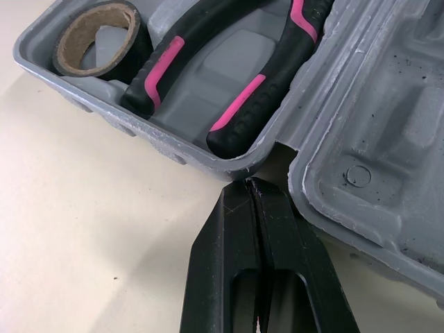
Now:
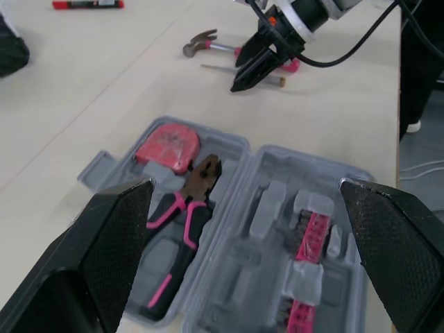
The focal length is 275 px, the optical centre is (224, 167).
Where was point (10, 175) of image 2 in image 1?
out of view
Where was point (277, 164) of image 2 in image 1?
out of view
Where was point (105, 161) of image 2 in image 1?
out of view
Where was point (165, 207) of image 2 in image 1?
out of view
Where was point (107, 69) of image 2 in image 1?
out of view
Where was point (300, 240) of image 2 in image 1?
out of view
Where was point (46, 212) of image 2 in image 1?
out of view
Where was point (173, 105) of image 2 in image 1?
out of view
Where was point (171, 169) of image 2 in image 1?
out of view
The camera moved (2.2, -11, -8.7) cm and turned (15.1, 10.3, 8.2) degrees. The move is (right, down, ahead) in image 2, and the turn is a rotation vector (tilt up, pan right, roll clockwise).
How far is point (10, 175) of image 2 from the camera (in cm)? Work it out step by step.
Same point in image 1: out of view, so can't triangulate
Depth ~ 31.0 cm
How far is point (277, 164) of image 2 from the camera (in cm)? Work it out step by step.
Same point in image 1: out of view, so can't triangulate
Depth ~ 28.7 cm
